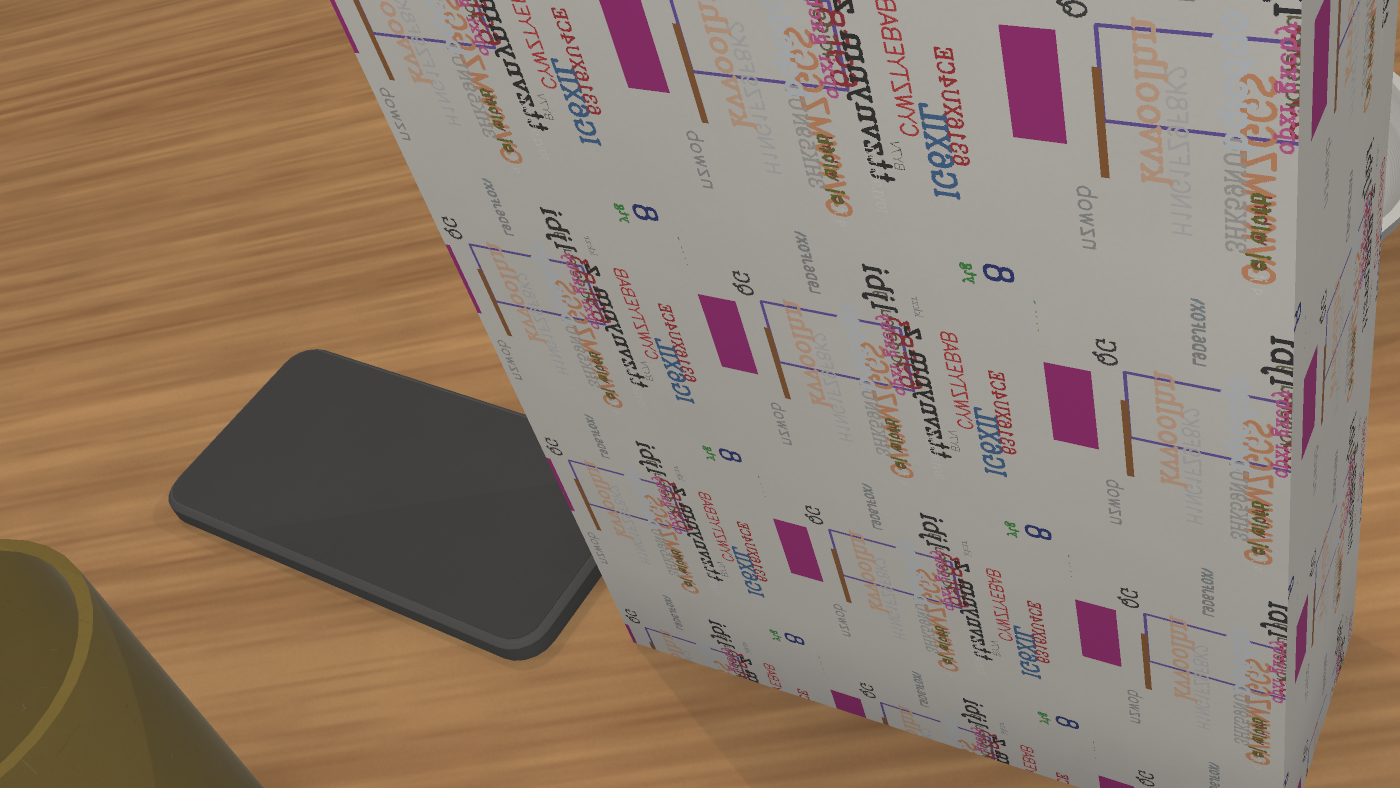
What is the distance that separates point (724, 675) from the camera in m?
0.392

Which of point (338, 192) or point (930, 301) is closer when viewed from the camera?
point (930, 301)

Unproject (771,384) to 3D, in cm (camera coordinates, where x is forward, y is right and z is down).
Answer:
(29.3, 1.3, -0.2)

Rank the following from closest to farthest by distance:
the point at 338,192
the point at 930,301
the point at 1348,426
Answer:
the point at 930,301 < the point at 1348,426 < the point at 338,192

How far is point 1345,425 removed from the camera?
0.285 metres

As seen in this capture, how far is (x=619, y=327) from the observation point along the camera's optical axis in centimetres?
30.3

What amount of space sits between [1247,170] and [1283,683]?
11.6 cm

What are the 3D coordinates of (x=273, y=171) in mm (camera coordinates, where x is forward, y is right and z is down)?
(591, -155, -81)

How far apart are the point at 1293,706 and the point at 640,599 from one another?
15.0cm

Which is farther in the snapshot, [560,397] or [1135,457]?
[560,397]

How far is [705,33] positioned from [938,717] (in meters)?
0.180

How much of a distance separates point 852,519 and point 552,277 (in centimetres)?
7.4

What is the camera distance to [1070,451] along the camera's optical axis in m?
0.266

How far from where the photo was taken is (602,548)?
0.374 m

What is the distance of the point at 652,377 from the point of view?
31.0 centimetres

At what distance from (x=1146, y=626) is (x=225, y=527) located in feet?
0.890

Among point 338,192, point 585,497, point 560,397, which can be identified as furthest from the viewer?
point 338,192

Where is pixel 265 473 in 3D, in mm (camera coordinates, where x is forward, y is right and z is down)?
(469, -125, 23)

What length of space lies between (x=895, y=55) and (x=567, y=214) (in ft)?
0.269

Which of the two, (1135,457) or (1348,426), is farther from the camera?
(1348,426)

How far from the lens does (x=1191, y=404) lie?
24.4 cm

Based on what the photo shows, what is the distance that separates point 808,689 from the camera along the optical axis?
1.237 ft

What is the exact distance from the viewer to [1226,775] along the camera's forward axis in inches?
12.47
